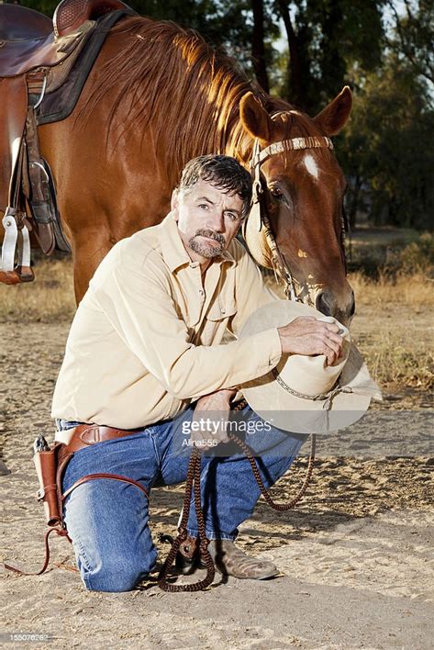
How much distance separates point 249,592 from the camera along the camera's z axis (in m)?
2.85

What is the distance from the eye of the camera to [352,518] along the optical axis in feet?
11.8

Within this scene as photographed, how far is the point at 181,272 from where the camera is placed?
2.98 metres

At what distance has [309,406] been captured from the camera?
2.92 metres

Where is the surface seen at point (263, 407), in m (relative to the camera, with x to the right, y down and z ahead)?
(0.15, 0.26, 2.96)

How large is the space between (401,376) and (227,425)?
11.8 feet

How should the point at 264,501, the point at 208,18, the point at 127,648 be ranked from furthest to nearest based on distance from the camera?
1. the point at 208,18
2. the point at 264,501
3. the point at 127,648

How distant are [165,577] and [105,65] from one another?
2.17 metres

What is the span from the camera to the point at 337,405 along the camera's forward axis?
2.96m

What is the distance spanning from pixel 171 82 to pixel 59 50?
54cm

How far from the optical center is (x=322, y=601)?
9.09ft

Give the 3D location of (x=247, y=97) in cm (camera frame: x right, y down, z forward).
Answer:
(11, -83, 343)

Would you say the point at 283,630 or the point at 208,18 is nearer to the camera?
the point at 283,630

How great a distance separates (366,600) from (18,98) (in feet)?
8.23

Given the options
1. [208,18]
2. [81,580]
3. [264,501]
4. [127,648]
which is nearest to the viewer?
[127,648]

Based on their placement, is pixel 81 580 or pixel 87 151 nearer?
pixel 81 580

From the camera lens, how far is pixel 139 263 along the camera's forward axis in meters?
2.87

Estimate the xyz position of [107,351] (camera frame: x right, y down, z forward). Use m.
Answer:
(-0.34, 0.08, 2.91)

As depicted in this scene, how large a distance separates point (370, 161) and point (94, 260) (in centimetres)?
2519

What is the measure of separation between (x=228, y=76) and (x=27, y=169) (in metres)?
0.95

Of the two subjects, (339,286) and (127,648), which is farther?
(339,286)

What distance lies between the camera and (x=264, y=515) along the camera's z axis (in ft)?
12.0

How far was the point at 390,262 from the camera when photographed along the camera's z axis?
554 inches
